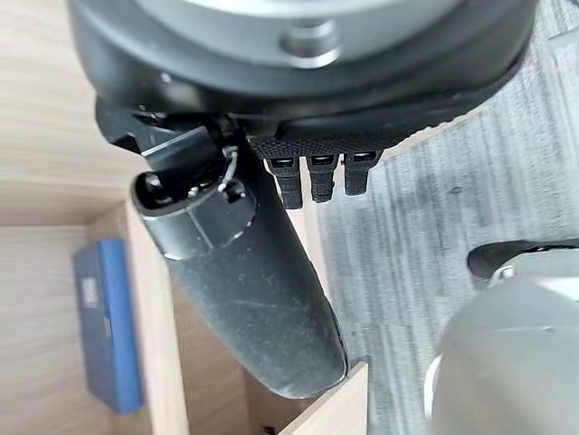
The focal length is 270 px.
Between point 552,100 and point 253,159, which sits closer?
point 253,159

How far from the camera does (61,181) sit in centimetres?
31.0

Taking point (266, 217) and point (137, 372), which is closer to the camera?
point (266, 217)

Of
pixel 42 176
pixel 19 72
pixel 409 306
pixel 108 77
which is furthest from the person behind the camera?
pixel 409 306

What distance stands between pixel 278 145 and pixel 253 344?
54 millimetres

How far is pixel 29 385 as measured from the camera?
1.685 feet

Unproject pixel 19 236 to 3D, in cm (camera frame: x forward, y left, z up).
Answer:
(52.2, 51.6, -1.7)

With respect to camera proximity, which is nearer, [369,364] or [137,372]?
[137,372]

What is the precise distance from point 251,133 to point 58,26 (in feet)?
0.587

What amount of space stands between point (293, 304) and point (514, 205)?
60.4 centimetres

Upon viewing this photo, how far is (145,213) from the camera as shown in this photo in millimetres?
59

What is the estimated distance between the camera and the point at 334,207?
2.461 feet

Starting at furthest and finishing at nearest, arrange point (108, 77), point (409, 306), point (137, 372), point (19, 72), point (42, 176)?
point (409, 306), point (137, 372), point (42, 176), point (19, 72), point (108, 77)

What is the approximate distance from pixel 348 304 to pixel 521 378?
0.561 m

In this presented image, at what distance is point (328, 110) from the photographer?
0.175ft

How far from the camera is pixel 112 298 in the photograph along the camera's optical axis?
439mm

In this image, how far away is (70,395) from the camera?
21.82 inches

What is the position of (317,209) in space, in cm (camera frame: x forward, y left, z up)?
(76.6, -8.2, 4.9)

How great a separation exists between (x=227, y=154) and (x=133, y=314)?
48.9 centimetres

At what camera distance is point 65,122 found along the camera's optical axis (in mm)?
227

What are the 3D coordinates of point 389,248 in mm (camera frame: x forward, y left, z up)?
(659, -243, -52)

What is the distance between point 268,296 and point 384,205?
64.0 cm

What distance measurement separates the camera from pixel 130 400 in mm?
438
